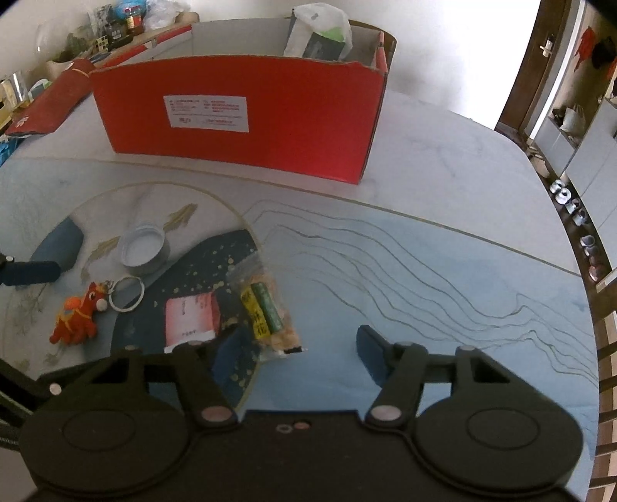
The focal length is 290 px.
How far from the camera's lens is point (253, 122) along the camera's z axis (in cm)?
20.8

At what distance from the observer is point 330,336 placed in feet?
0.549

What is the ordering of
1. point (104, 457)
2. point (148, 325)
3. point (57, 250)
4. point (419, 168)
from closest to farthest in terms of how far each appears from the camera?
point (104, 457) → point (148, 325) → point (57, 250) → point (419, 168)

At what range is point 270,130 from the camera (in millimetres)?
212

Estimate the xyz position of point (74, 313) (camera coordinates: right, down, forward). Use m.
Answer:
(-0.153, 0.034, 0.144)

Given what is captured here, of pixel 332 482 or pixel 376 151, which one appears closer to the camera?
pixel 332 482

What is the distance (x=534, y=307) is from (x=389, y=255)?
14.2cm

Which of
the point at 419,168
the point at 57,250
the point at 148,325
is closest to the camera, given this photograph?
the point at 148,325

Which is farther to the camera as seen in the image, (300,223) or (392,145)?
(392,145)

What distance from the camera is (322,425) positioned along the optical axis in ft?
0.175

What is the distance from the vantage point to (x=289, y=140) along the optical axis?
21.8 centimetres

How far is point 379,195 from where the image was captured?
23.8cm

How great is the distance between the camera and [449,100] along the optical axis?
2.955 ft

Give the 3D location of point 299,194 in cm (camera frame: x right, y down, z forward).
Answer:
(-0.3, -5.6, 23.2)

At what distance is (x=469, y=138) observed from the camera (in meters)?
0.325

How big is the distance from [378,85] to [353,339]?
0.165m

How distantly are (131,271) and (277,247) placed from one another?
0.107 meters

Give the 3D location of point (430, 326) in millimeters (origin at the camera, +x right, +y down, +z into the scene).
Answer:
(84, 42, 173)

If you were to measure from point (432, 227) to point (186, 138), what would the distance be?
0.765 ft

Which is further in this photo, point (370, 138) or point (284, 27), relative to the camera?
point (284, 27)

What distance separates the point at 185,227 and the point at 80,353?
0.125 metres

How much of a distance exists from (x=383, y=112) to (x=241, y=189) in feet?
0.766

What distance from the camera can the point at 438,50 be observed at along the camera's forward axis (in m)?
0.744
